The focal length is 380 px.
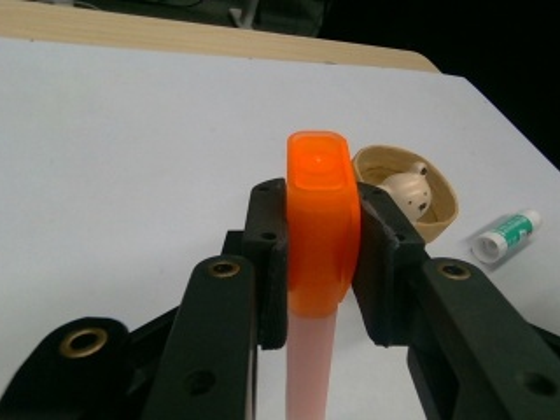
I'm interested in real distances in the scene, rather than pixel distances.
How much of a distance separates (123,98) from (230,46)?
0.19 meters

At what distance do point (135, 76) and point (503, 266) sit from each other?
0.37 m

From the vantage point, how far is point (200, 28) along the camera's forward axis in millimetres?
454

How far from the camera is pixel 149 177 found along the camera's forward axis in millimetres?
268

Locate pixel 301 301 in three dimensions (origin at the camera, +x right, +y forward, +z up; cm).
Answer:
(0.6, 10.5, -2.5)

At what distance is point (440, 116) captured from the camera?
484 millimetres

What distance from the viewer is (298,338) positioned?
0.389 ft

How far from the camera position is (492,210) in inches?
15.50

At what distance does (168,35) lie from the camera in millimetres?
422

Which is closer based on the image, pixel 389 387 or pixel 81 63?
pixel 389 387

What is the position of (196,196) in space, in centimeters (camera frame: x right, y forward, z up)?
(-5.9, 27.1, 0.9)

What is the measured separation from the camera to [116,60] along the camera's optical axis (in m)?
0.34

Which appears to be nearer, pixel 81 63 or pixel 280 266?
pixel 280 266

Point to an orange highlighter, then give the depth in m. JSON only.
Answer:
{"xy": [319, 230], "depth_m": 0.094}

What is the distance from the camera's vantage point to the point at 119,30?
15.65 inches

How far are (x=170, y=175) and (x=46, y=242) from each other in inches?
3.55

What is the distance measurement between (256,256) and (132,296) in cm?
15.6

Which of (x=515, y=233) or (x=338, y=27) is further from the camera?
(x=338, y=27)
